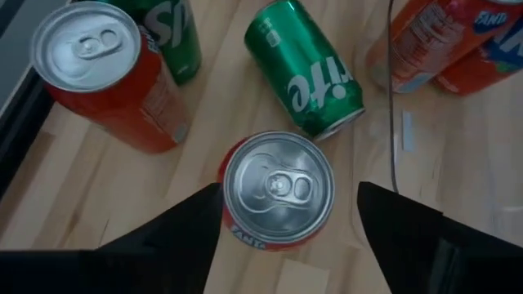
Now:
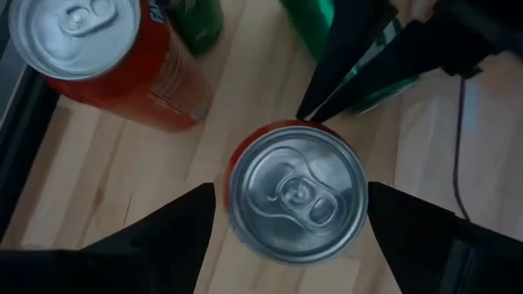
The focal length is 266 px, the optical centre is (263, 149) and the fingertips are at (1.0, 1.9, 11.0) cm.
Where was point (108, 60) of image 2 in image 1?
[109, 79]
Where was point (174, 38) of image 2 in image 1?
[164, 66]
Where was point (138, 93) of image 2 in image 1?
[131, 107]
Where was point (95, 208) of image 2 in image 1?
[70, 230]
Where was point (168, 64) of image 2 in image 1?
[159, 85]
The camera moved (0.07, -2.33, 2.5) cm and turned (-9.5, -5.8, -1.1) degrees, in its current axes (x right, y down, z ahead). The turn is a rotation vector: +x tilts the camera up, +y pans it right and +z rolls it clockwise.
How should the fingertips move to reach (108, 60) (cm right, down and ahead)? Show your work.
Same point in image 1: (109, 79)
Lens distortion: small
Corrected for the turn = (109, 79) rotated by (9.5, 5.8, 1.1) degrees = (137, 32)
Shift in x = 137 - 108 = 29 px
Pixels from centre = 137 - 263 = -126 px
Depth = (focal length * move right - pixels from centre * move ahead) / shift = (266 * 0.07 - (-126) * 2.5) / 29 = (18.62 - (-315)) / 29 = 333.62 / 29 = 11.5 cm
Right of the camera = (x - centre x) * depth / focal length = (108 - 263) * 11.5 / 266 = -6.7 cm
Down from the camera = (y - centre y) * depth / focal length = (60 - 149) * 11.5 / 266 = -3.8 cm
Offset = (right, down, depth) - fingertips = (-6.7, -3.8, 11.5) - (1.0, 1.9, 11.0) = (-7.7, -5.7, 0.5) cm
Between the fingers? no
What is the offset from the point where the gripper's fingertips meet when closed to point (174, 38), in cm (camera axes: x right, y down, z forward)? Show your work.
Same point in image 1: (164, 66)
Lens distortion: small
Corrected for the turn = (164, 66) rotated by (9.5, 5.8, 1.1) degrees = (190, 16)
Shift in y = 16 - 38 = -22 px
Pixels from centre = 16 - 149 = -133 px
Depth = (focal length * move down - pixels from centre * move ahead) / shift = (266 * (-2.33) - (-133) * 2.5) / (-22) = (-619.78 - (-332.5)) / (-22) = -287.28 / (-22) = 13.1 cm
Right of the camera = (x - centre x) * depth / focal length = (174 - 263) * 13.1 / 266 = -4.4 cm
Down from the camera = (y - centre y) * depth / focal length = (38 - 149) * 13.1 / 266 = -5.5 cm
Offset = (right, down, depth) - fingertips = (-4.4, -5.5, 13.1) - (1.0, 1.9, 11.0) = (-5.4, -7.4, 2.1) cm
Between the fingers? no
